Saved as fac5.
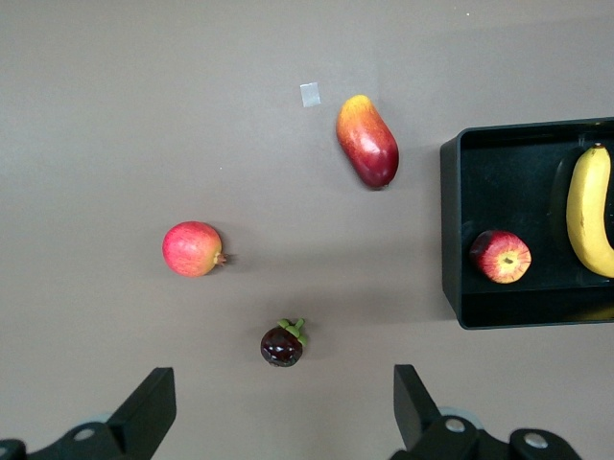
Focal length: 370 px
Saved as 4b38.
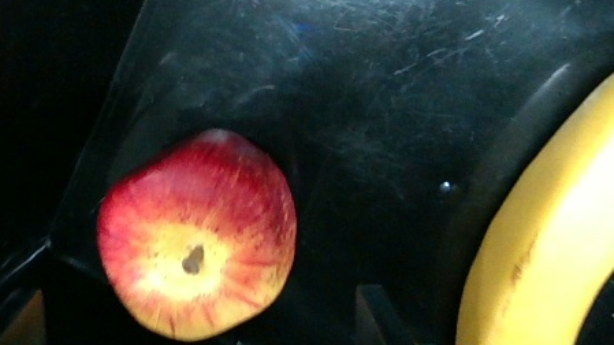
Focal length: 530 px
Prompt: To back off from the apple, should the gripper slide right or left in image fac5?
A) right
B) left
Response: B

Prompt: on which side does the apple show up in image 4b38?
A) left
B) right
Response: A

